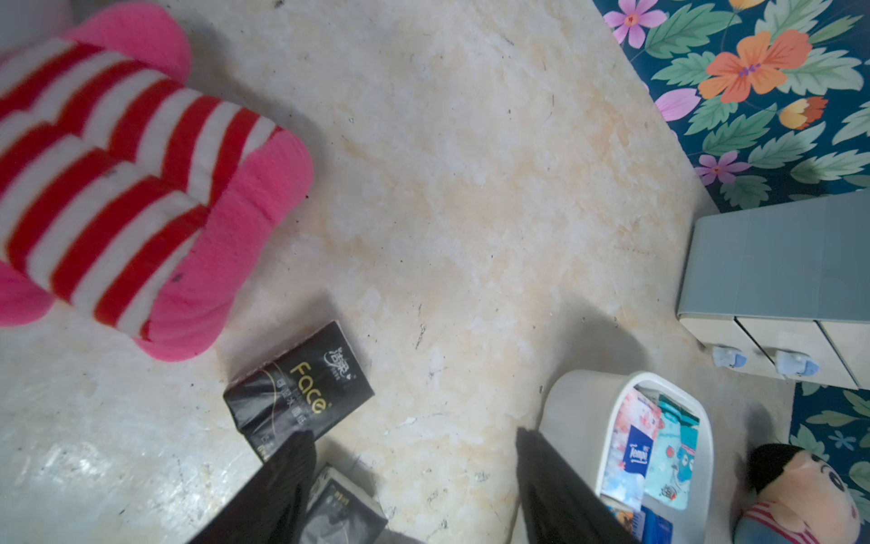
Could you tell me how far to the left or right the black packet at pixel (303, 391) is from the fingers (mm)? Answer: Roughly 61 millimeters to the left for the black packet at pixel (303, 391).
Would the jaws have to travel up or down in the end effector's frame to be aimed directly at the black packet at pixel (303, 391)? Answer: For pointing at the black packet at pixel (303, 391), the required vertical shift in the gripper's frame is down.
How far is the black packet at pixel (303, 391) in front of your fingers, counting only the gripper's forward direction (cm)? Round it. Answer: Approximately 5 centimeters.
